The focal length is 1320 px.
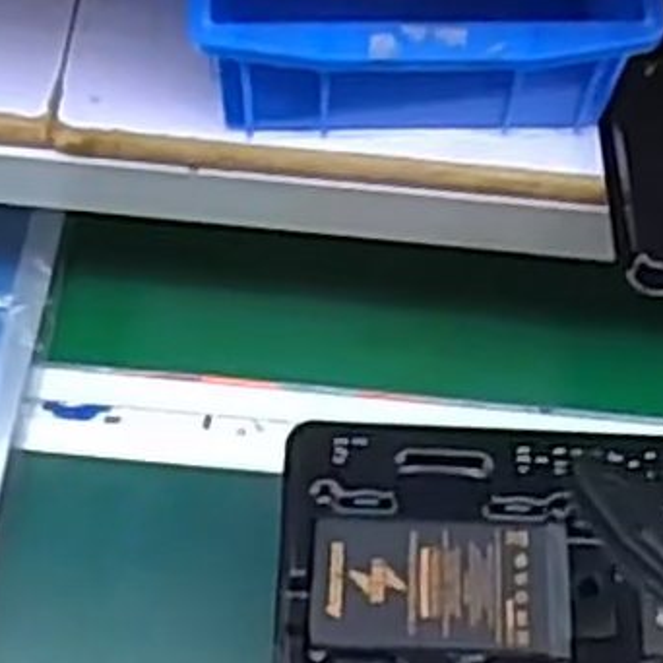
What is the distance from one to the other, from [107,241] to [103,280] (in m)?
0.019

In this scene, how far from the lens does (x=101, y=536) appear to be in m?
0.593

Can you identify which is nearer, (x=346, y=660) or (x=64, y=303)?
(x=346, y=660)

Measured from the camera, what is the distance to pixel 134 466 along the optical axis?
0.604 meters

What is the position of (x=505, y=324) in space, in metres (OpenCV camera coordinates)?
(0.086, -0.003, 0.654)

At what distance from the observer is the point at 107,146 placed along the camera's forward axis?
1.346ft

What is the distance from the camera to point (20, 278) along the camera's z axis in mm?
615

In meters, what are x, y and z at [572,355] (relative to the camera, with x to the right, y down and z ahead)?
(0.119, 0.012, 0.651)

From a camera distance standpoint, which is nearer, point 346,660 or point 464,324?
point 346,660

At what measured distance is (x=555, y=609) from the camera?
0.434 metres

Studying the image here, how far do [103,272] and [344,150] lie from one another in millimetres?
255

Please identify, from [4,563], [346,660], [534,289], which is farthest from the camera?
[534,289]

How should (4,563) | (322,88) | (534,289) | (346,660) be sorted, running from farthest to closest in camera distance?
(534,289), (4,563), (346,660), (322,88)

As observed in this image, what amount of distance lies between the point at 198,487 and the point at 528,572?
0.687 feet

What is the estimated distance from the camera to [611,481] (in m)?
0.444

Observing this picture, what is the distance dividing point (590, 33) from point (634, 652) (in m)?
0.199

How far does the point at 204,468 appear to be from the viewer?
1.996 ft

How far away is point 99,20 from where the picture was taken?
42.4 cm

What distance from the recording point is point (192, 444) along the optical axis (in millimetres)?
610

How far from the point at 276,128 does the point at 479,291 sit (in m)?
0.271

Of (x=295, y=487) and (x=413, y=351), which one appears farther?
(x=413, y=351)

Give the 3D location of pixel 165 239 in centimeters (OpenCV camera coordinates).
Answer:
(-8.0, -4.5, 64.1)

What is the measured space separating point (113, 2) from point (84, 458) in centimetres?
24.0
